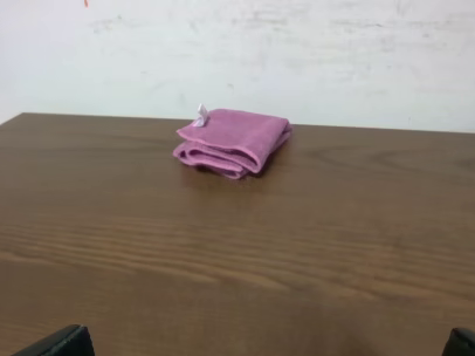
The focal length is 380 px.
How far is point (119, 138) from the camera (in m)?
0.580
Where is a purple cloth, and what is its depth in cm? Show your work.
Location: (229, 146)
Endpoints: (181, 135), (273, 151)
Size in pixels = sqrt((273 - 181)**2 + (151 - 135)**2) = 93 px
Physical size ~ 11.6 cm
Depth = focal length * physical size / size in pixels = 380 * 11.6 / 93 = 47.4 cm
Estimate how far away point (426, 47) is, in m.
0.543
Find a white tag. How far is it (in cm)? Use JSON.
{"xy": [200, 122], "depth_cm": 49.8}
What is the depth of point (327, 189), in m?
0.450
